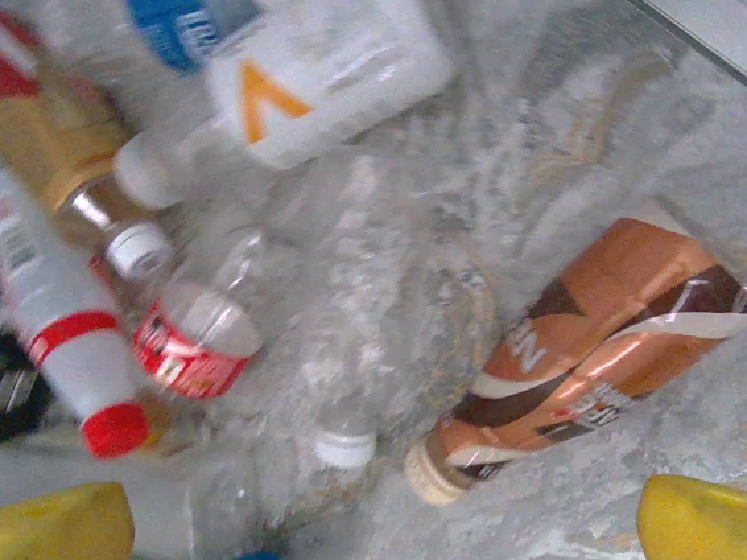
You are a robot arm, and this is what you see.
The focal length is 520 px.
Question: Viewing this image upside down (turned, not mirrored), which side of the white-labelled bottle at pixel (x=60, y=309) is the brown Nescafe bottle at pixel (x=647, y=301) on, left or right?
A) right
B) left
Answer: B)

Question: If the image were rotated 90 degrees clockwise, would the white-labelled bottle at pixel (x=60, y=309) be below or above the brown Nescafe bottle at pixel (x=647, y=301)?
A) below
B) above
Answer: B)

